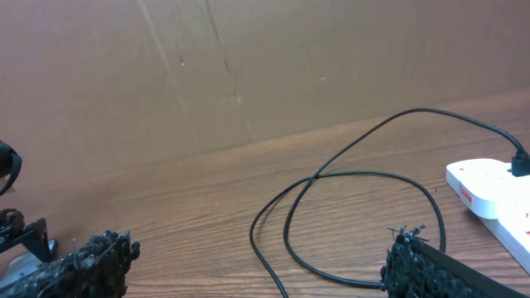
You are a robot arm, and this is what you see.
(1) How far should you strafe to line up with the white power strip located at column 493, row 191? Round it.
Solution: right 23 cm
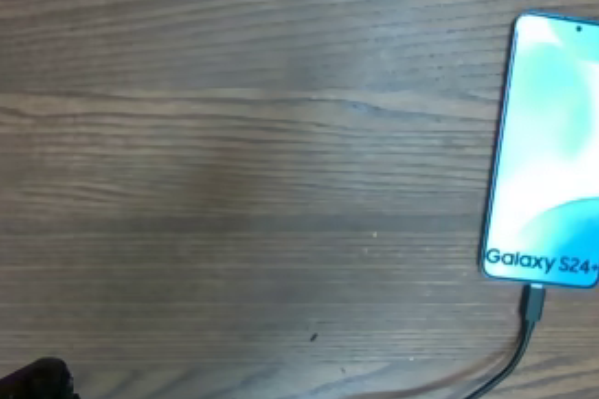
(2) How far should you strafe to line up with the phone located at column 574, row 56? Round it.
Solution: right 12 cm
